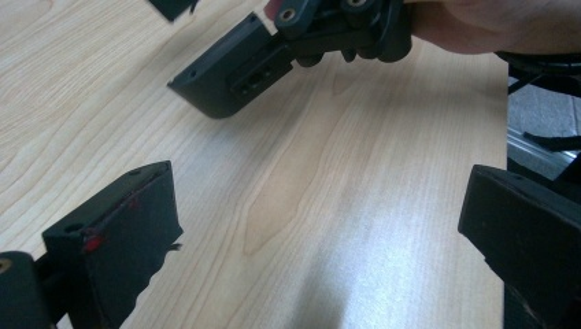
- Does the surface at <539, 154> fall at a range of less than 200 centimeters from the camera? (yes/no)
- yes
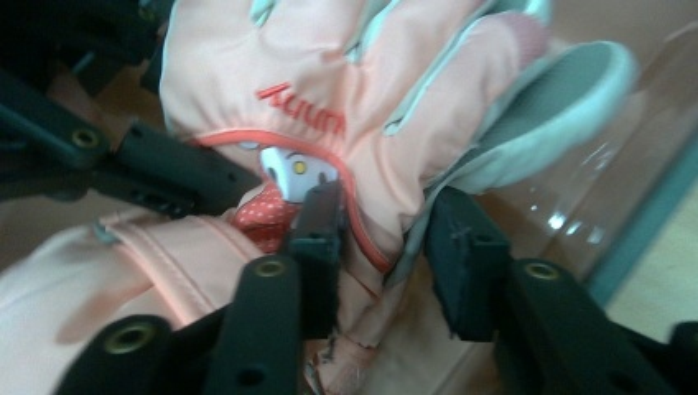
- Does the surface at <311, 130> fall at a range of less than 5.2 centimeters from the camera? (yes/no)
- no
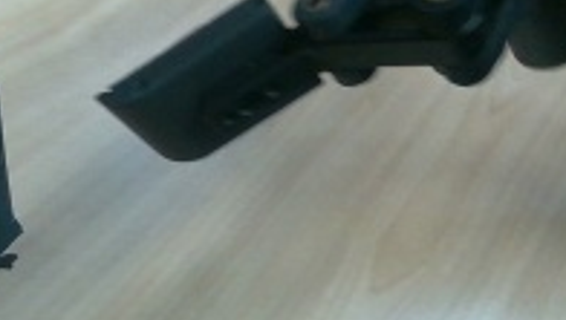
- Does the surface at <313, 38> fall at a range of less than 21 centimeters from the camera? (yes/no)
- yes
